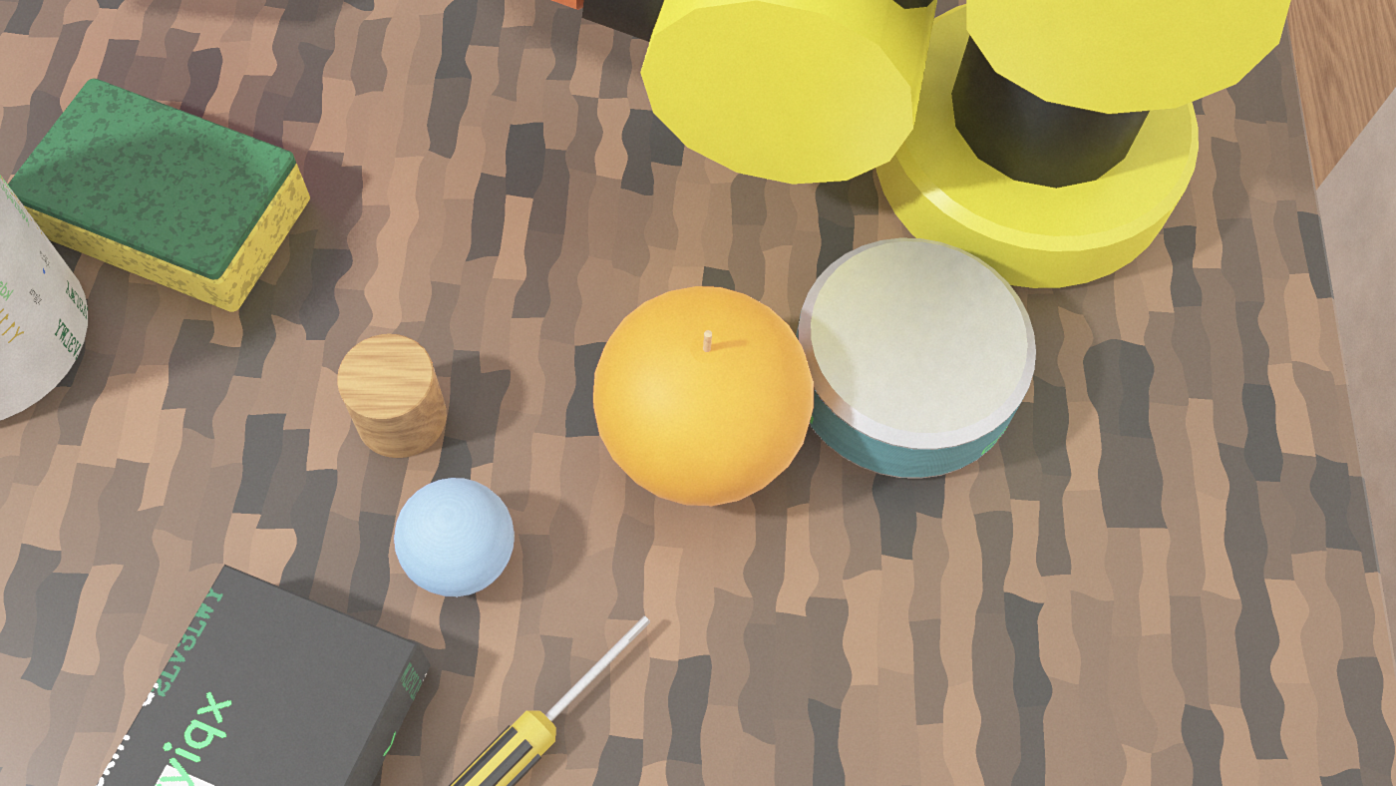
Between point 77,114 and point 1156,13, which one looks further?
point 77,114

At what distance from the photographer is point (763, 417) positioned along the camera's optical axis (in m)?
0.442

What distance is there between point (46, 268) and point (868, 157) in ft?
0.943

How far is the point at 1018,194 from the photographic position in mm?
513

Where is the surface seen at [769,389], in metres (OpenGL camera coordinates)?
(0.023, 0.001, -0.442)

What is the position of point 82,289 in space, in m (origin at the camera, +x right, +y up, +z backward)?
(-0.231, 0.039, -0.514)

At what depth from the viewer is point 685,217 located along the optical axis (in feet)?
1.789

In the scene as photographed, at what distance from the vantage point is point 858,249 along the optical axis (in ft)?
1.651

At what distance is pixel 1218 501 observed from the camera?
49.9 centimetres

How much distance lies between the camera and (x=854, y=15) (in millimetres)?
426

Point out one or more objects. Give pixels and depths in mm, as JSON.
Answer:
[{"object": "can", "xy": [914, 356], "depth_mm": 482}, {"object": "cylinder", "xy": [392, 395], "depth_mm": 469}]

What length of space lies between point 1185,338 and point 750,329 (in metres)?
0.189

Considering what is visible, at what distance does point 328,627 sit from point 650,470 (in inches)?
4.52

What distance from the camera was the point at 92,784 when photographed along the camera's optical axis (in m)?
0.444

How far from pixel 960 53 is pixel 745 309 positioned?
0.163 meters

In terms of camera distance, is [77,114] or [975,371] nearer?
[975,371]

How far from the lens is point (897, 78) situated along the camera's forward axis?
1.437ft

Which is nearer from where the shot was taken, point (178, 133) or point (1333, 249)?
point (178, 133)
